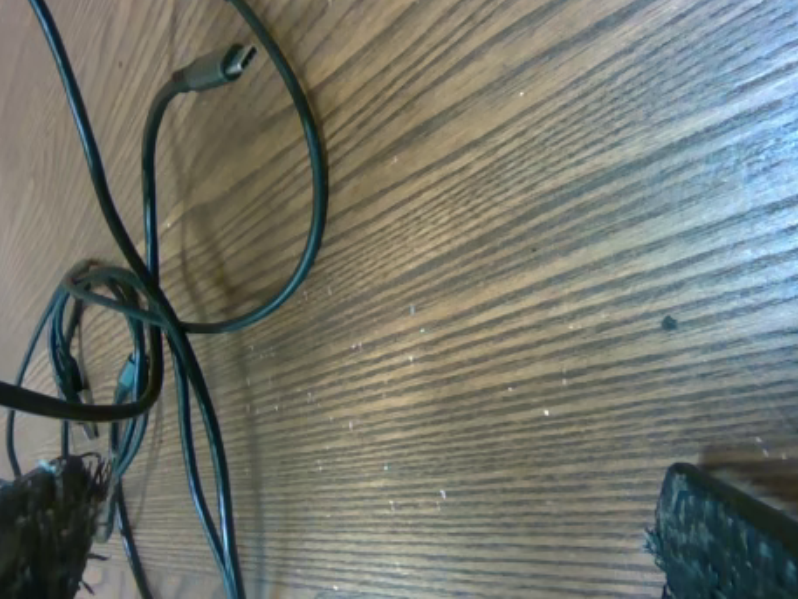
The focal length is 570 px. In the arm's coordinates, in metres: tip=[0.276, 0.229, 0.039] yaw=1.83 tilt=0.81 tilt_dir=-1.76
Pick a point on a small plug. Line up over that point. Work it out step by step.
Small plug: pixel (219, 67)
Where the gripper would land: (539, 415)
Offset right in the picture: about -0.136 m
Offset up in the picture: about 0.102 m
Picture right, in the arm's axes = (cos(yaw), sin(yaw)) = (cos(1.83), sin(1.83)) = (-0.256, 0.967)
Picture up, in the arm's axes = (-sin(yaw), cos(yaw)) = (-0.967, -0.256)
Move = offset right * picture right + offset up * picture up = -0.136 * (-0.256, 0.967) + 0.102 * (-0.967, -0.256) = (-0.064, -0.158) m
New position = tip + move = (0.276, 0.229) + (-0.064, -0.158) = (0.212, 0.071) m
Length of the move = sqrt((-0.064)^2 + (-0.158)^2) = 0.170 m
Lined up already (within 0.02 m)? 0.170 >= 0.02, so no
